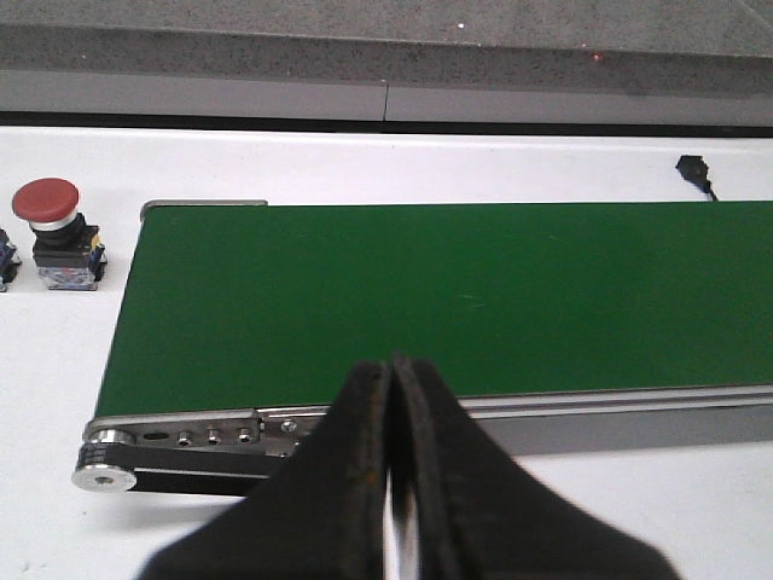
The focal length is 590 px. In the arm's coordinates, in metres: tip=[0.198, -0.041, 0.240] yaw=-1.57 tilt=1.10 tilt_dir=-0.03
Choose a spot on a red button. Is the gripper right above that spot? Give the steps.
Red button: pixel (46, 199)
Spot straight below the gripper: below the image
Offset right in the image ≈ -0.200 m
Offset up in the image ≈ 0.227 m
Image right, in the arm's axes = (cos(yaw), sin(yaw)) = (cos(-1.57), sin(-1.57)) = (0.001, -1.000)
Image up, in the arm's axes = (-sin(yaw), cos(yaw)) = (1.000, 0.001)
Move = offset right * image right + offset up * image up = -0.200 * (0.001, -1.000) + 0.227 * (1.000, 0.001) = (0.227, 0.200) m
Target = tip + move = (0.198, -0.041) + (0.227, 0.200) = (0.425, 0.159) m
Length of the move = sqrt(0.227^2 + 0.200^2) = 0.303 m
Lined up (within 0.02 m)? 0.303 >= 0.02, so no
